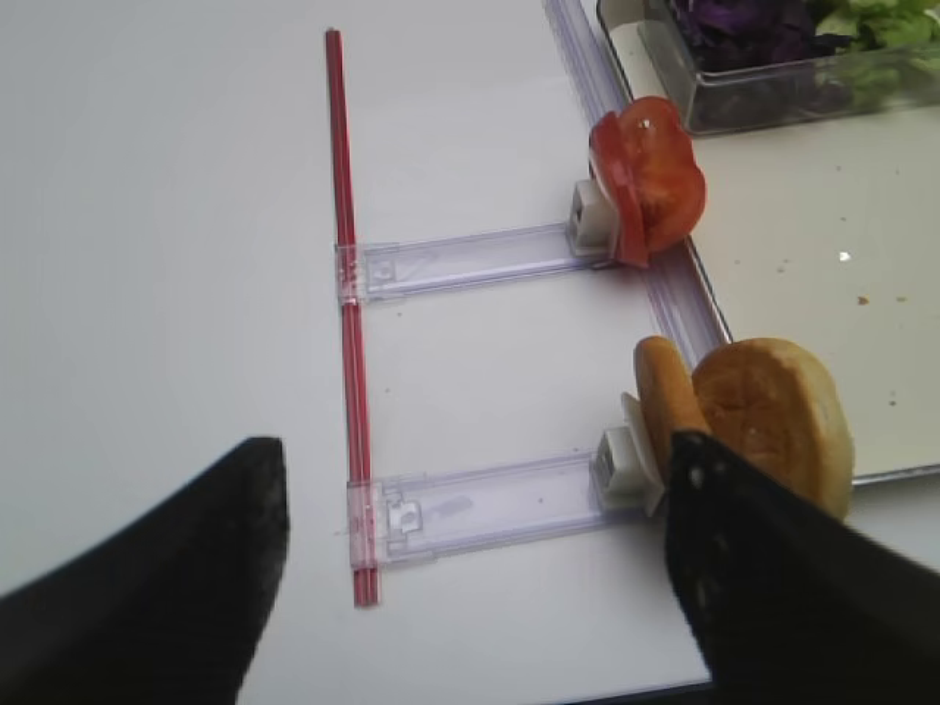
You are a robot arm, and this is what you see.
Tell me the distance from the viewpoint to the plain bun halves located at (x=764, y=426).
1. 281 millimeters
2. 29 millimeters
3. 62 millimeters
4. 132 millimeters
1
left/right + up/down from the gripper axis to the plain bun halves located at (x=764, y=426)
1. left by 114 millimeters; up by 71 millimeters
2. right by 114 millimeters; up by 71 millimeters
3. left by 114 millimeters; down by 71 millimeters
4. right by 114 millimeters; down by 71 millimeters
4
